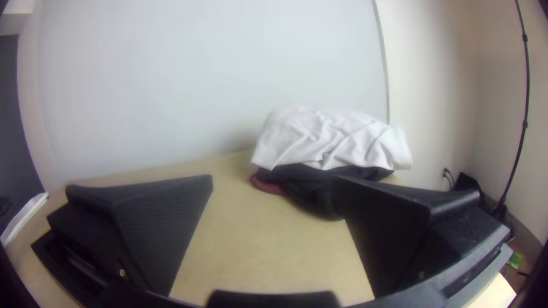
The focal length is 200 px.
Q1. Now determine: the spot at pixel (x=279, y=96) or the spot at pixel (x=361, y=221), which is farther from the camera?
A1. the spot at pixel (x=279, y=96)

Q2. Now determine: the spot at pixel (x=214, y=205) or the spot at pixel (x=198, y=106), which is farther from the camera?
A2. the spot at pixel (x=198, y=106)

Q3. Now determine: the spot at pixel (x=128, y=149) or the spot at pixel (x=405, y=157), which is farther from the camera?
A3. the spot at pixel (x=128, y=149)

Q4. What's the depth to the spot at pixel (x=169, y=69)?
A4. 591 mm

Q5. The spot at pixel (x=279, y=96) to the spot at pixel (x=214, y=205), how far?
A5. 437 mm

